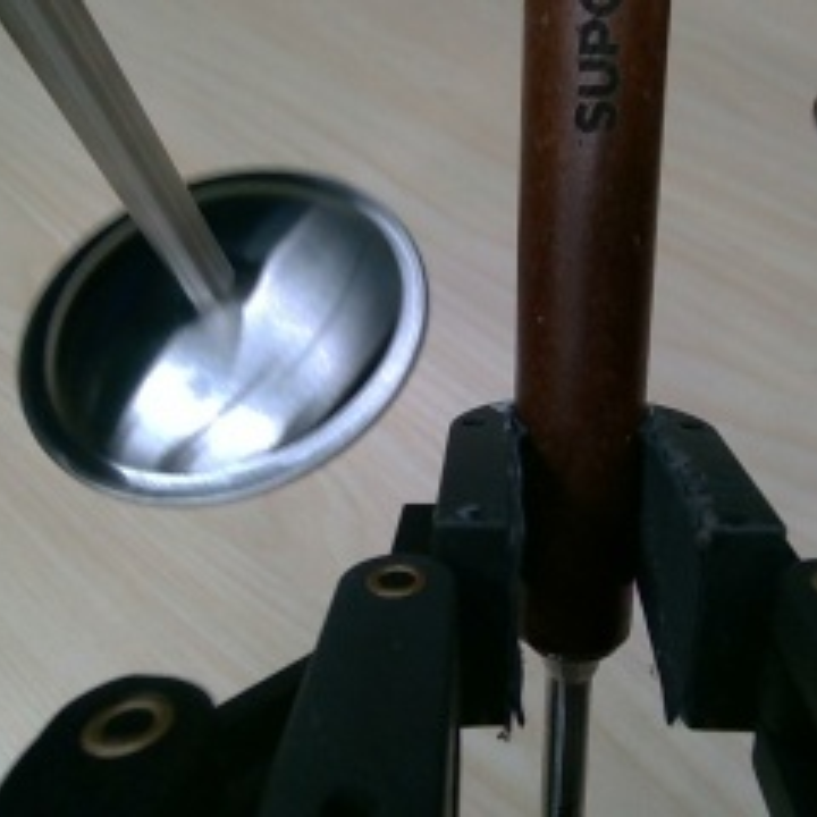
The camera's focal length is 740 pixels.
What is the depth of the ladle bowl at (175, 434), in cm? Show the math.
Actual size ≈ 14.7 cm
Opposite edges: (30, 427), (415, 254)
Size in the image = √((415 - 30)² + (427 - 254)²) = 422 px
Depth = focal length × actual size / size in the image = 740 × 14.7 / 422 = 25.8 cm
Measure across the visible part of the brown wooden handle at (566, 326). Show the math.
Actual size ≈ 1.6 cm
Opposite edges: (519, 325), (649, 329)
Size in the image = √((649 - 519)² + (329 - 325)²) = 130 px
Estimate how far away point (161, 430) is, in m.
0.250
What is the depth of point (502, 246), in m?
0.282
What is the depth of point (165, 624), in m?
0.220
